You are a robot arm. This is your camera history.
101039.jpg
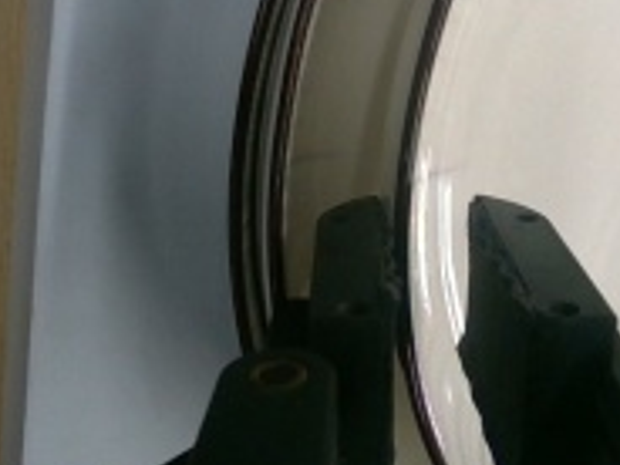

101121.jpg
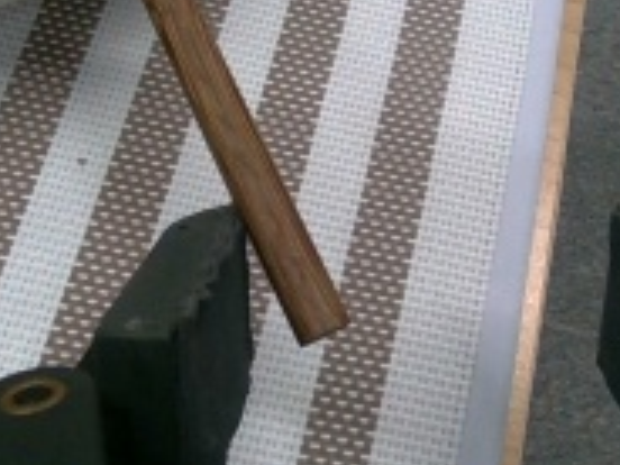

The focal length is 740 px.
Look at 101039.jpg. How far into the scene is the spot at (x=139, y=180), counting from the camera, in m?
Somewhere near 0.123 m.
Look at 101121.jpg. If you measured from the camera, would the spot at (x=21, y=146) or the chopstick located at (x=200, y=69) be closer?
The chopstick located at (x=200, y=69) is the nearer one.
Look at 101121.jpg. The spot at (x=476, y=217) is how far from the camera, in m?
Around 0.133 m.
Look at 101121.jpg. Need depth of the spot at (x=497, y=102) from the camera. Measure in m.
That's 0.140 m.
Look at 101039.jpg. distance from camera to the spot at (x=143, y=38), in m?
About 0.118 m from the camera.
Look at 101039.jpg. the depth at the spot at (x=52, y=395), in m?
0.123 m, roughly.
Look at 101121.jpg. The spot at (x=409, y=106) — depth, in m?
0.139 m, roughly.
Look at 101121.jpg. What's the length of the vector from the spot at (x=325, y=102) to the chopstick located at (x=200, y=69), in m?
0.051 m
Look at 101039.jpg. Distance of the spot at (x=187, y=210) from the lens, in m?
0.128 m, roughly.
